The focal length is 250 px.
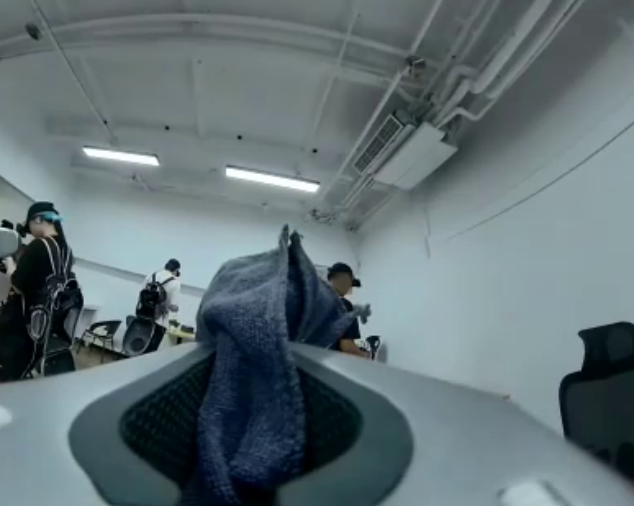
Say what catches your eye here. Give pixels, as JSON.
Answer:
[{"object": "cloth", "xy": [249, 357]}]

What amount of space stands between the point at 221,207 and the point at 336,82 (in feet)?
9.808

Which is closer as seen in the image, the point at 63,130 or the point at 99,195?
the point at 63,130

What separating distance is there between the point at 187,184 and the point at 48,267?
11.562ft

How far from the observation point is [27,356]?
0.682 meters

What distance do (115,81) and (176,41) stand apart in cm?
118.0

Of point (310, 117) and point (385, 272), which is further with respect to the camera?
point (385, 272)

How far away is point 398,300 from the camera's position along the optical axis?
344.2 cm

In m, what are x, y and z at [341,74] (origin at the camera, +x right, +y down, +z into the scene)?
(0.331, -1.686, 2.072)

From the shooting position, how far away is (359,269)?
4.671m

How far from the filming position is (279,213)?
4620 millimetres

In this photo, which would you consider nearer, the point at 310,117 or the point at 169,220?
the point at 310,117

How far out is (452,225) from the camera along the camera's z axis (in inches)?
105.57

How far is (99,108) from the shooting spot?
2185 mm

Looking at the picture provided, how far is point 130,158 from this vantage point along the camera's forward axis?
2476 mm

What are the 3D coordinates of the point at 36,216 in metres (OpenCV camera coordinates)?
(-1.446, -0.141, 0.750)

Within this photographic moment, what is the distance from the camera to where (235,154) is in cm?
337.1

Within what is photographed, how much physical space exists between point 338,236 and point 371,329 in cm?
180.9
